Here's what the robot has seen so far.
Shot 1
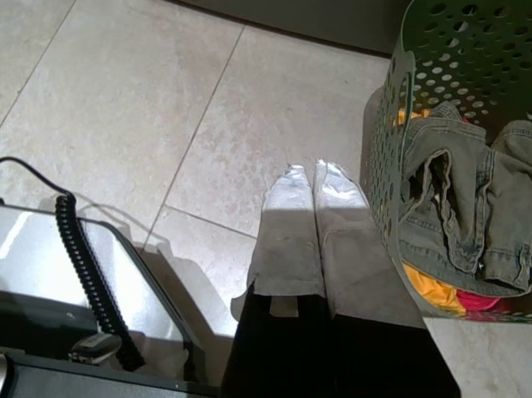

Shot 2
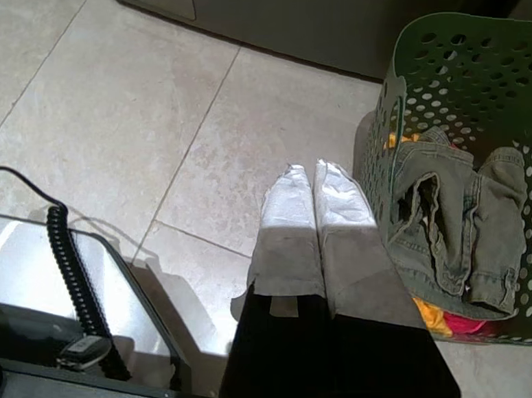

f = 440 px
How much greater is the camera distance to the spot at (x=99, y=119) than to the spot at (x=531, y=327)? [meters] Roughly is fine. 0.25 meters
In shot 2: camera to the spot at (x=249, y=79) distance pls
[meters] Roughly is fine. 0.87 meters
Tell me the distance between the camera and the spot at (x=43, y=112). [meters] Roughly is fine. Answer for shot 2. 0.84 meters
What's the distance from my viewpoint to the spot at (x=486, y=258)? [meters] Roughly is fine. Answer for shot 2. 0.62 meters
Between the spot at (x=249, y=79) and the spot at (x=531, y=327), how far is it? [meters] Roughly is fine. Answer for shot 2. 0.63 meters
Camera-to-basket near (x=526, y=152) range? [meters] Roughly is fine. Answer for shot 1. 0.64 meters
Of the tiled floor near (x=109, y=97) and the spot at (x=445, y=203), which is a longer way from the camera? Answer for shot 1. The tiled floor near (x=109, y=97)
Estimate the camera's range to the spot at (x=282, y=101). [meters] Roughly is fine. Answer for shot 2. 0.86 meters
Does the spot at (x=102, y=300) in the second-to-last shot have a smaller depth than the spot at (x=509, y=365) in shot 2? Yes
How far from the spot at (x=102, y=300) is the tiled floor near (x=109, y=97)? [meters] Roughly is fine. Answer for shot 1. 0.49 meters
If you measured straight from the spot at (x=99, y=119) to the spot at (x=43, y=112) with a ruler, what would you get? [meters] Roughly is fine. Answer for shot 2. 0.11 meters
